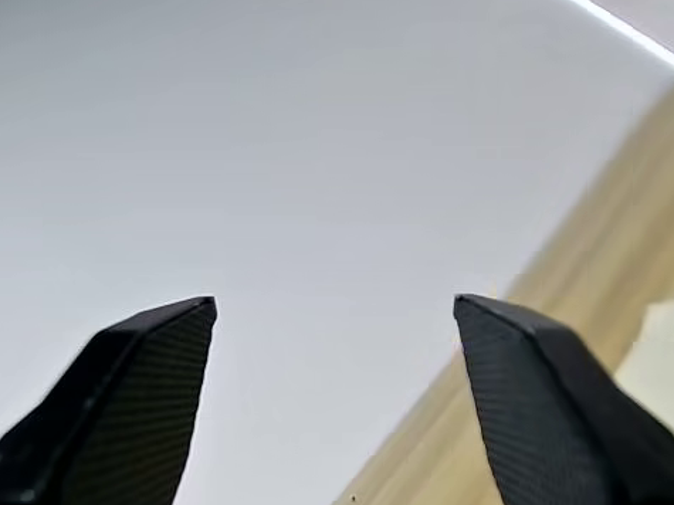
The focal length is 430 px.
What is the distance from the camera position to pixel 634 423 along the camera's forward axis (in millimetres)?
59

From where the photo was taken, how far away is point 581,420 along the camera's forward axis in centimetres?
5.8

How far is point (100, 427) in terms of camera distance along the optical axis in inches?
2.19

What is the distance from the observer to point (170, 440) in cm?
7.6

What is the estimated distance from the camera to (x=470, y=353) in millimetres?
96

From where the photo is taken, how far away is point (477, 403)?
92mm

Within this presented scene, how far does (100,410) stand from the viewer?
2.21 inches

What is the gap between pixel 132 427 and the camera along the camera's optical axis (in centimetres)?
6.3

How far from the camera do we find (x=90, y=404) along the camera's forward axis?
0.056 metres

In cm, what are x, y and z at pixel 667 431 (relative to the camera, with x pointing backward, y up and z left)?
(-5.9, -2.4, -4.4)
